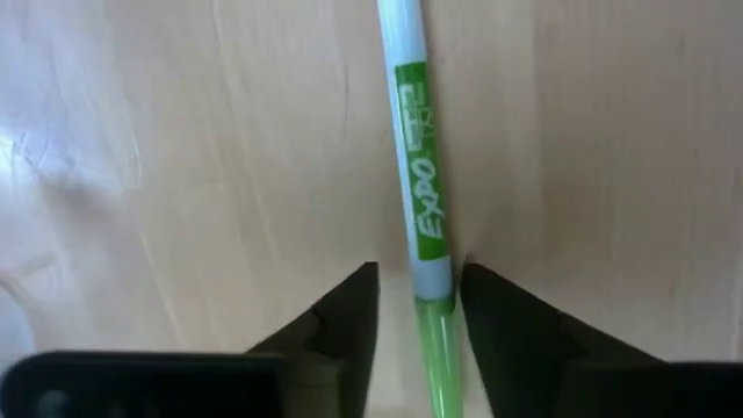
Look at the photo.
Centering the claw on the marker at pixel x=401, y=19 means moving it zero centimetres to the left and seven centimetres up.
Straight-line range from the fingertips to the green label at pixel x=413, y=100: five centimetres.
